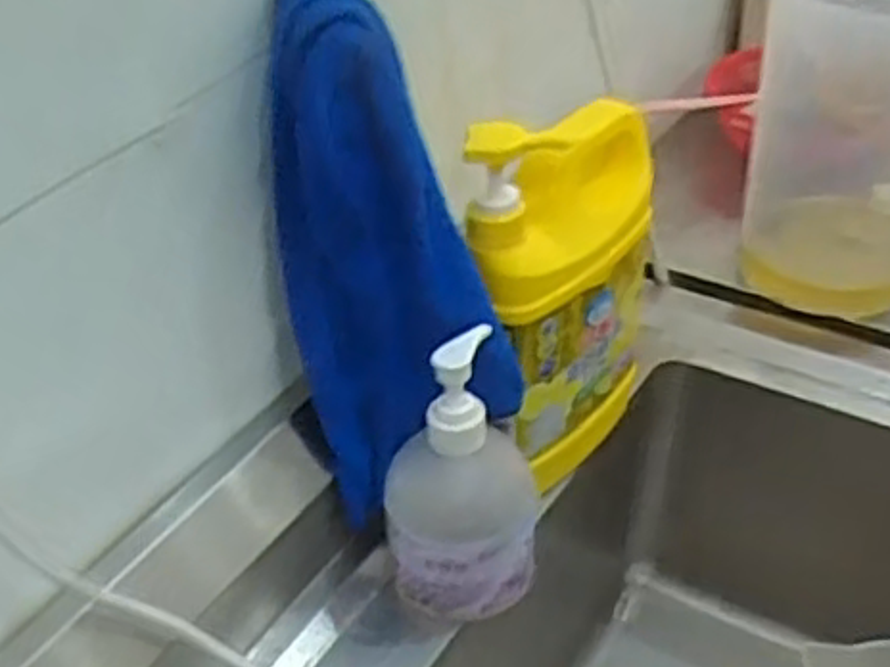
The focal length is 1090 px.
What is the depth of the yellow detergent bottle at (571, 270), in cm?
66.4
